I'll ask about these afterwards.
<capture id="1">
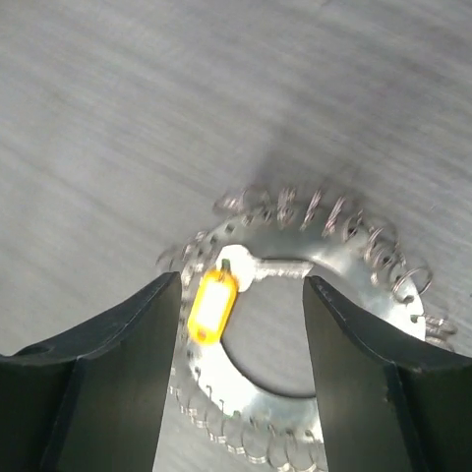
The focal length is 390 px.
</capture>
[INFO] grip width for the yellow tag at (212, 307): 0.9 inches
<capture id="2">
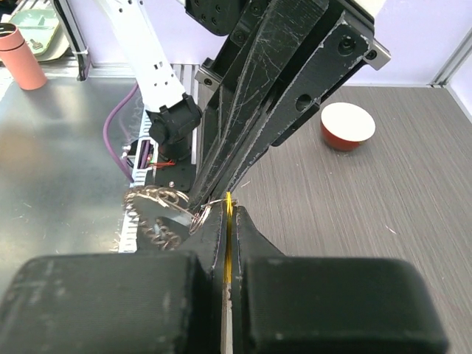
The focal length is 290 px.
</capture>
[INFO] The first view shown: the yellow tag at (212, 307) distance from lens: 8.6 inches
